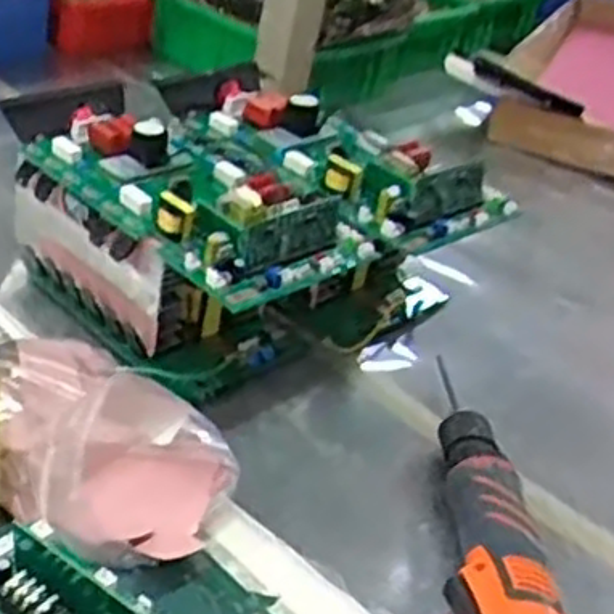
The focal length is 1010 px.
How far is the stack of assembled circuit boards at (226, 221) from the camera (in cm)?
71.9
